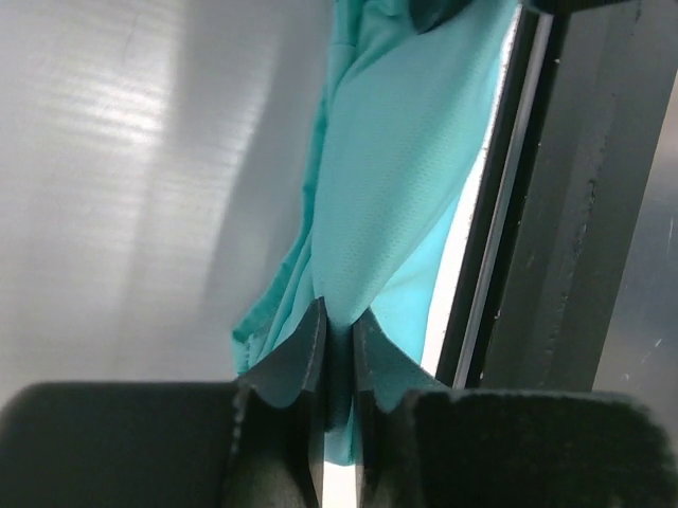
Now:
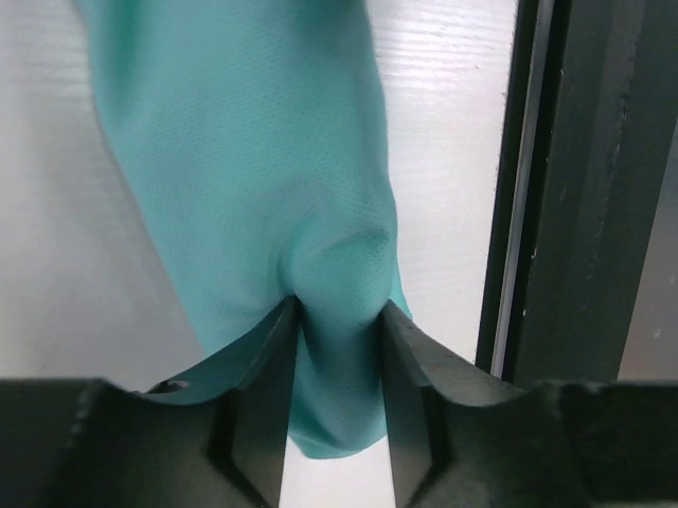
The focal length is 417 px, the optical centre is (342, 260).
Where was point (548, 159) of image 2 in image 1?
[519, 223]
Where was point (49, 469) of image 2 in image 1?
on the gripper
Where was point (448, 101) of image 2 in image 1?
hidden
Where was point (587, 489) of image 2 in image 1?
on the gripper
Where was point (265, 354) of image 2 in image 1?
on the gripper
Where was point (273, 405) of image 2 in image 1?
on the gripper
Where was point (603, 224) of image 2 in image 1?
[566, 300]
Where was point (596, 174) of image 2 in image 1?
[563, 248]
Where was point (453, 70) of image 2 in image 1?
hidden
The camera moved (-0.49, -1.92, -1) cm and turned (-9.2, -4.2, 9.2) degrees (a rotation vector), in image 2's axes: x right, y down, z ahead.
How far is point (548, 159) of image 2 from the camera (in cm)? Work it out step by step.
In image 1: (519, 223)
Lens distortion: small
Corrected for the turn = (519, 223) rotated by (9.2, 4.2, -9.2) degrees = (549, 119)
Parallax in y = 119 − 159 = -40 px
Pixels from centre = 119 − 260 = -141 px
Depth = (focal length × move down − pixels from centre × move ahead) ÷ parallax = (417 × (-1.92) − (-141) × (-1)) ÷ (-40) = (-800.64 − 141) ÷ (-40) = -941.64 ÷ (-40) = 23.5 cm
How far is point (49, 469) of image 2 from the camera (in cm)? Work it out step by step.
In image 1: it moves with the camera, so can't triangulate
Depth ≈ 3.0 cm
